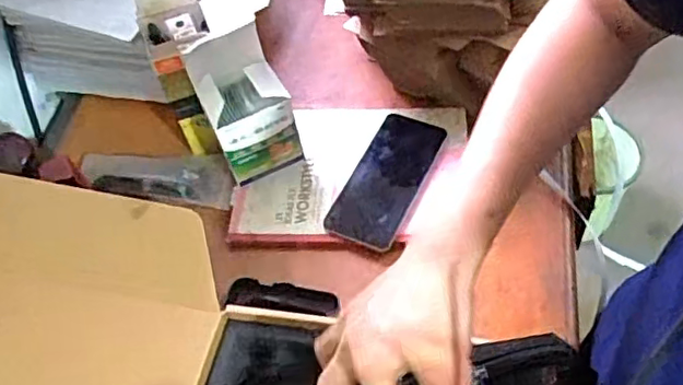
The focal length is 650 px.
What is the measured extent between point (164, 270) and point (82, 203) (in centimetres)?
8.5

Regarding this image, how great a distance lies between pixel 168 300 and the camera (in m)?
0.551

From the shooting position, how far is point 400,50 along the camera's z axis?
2.276 ft

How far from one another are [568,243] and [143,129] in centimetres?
49.5

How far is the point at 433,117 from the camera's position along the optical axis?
0.738 m

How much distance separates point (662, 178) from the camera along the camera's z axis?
65.56 inches

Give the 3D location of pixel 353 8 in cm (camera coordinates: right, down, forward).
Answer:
(1.4, -19.5, 68.5)

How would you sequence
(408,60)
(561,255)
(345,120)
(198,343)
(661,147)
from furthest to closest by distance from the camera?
(661,147) > (345,120) > (408,60) > (561,255) > (198,343)

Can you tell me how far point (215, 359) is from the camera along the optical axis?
1.725 feet

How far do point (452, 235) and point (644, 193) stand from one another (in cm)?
147.7

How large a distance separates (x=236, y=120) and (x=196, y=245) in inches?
5.81

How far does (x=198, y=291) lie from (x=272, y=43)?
40.9cm

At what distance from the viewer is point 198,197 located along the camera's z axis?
0.704m

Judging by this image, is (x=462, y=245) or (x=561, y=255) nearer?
(x=462, y=245)

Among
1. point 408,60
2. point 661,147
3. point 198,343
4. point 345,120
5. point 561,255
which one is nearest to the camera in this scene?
point 198,343

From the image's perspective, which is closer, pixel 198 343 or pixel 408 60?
pixel 198 343

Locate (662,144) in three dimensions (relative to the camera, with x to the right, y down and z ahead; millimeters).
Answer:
(842, -124, 1642)

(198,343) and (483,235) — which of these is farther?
(198,343)

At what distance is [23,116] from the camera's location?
0.809 meters

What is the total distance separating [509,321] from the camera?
1.969 feet

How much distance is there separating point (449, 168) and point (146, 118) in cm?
36.6

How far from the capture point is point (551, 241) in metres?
0.642

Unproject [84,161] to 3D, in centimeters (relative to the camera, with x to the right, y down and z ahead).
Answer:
(-28.8, -3.6, 75.7)
